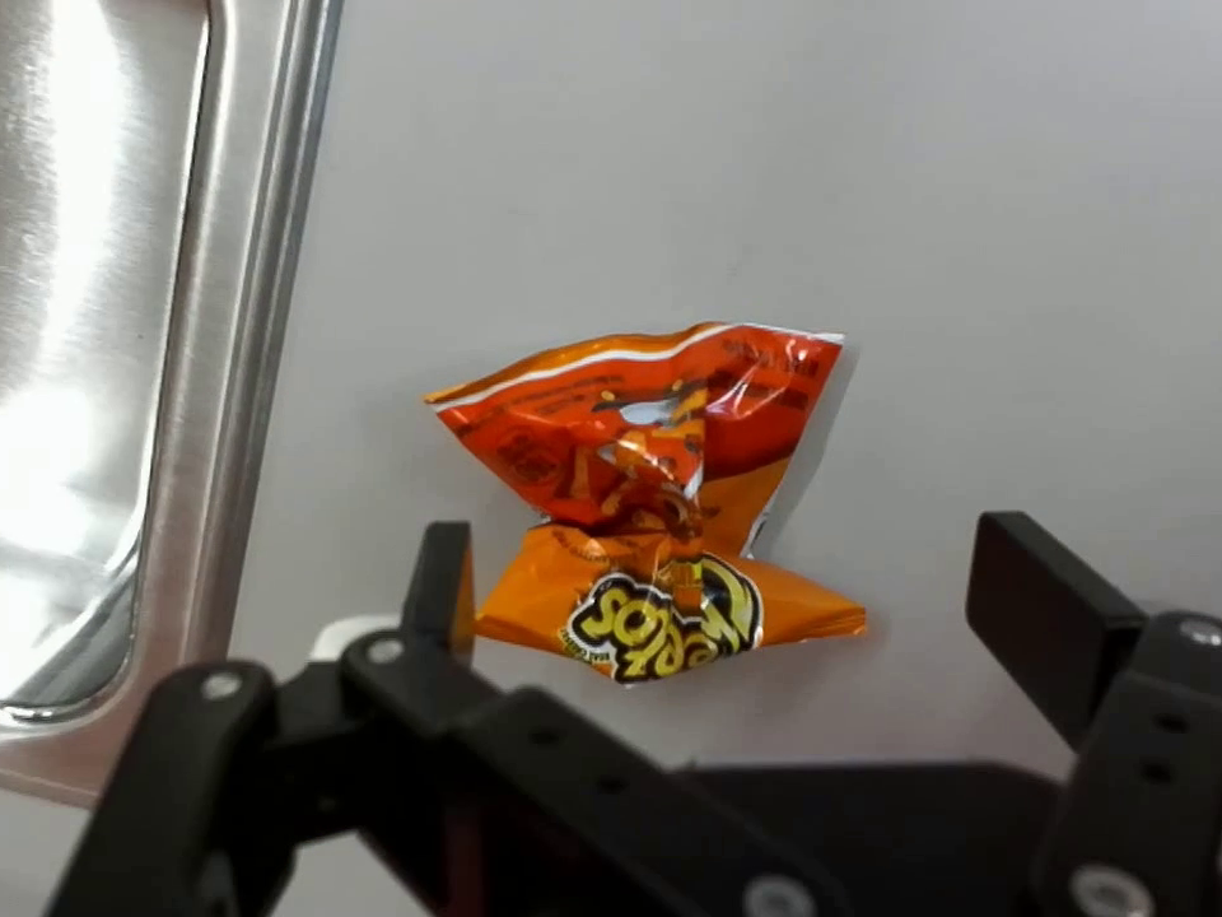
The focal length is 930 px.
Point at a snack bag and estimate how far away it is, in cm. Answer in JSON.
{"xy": [637, 428], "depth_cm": 24.6}
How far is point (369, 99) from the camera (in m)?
0.265
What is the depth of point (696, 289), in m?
0.277
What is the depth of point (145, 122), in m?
0.279
